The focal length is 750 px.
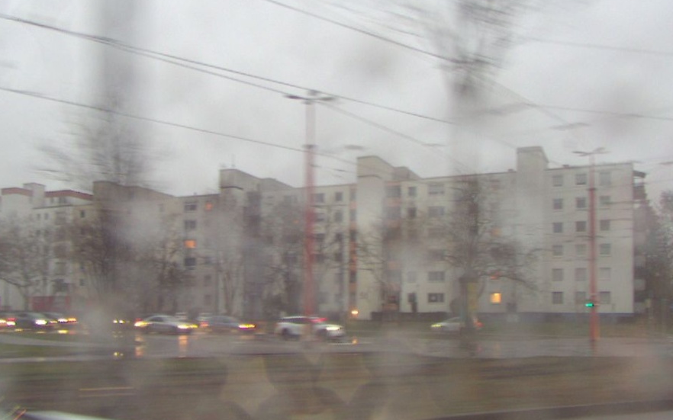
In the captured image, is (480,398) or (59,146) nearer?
(480,398)

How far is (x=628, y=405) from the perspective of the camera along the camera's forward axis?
11.7 meters

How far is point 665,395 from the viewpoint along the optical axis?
1249cm

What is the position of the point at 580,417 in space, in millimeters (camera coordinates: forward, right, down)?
(10791, 3400, 2822)

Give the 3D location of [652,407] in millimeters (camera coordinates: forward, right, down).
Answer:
(11642, 4695, 2881)

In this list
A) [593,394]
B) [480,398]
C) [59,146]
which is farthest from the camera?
[59,146]

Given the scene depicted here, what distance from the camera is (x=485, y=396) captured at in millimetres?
11053

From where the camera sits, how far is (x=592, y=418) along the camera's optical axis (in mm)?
10791

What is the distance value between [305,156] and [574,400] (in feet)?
96.0

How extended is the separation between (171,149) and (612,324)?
67.3 m

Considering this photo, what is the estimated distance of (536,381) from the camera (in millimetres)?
13476

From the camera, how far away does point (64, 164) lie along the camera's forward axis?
69.4 feet

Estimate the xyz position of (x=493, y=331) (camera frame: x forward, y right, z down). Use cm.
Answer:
(1125, 226, 174)

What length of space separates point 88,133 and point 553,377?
13.3 m

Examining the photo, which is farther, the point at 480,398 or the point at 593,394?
the point at 593,394

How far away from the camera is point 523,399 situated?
11.0 meters

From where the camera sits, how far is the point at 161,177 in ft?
70.6

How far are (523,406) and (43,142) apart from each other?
49.1 feet

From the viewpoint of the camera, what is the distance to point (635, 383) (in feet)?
43.9

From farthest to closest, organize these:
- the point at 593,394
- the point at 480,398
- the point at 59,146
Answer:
the point at 59,146
the point at 593,394
the point at 480,398

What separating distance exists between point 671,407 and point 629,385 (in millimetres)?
992

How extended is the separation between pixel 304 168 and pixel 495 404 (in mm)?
29766
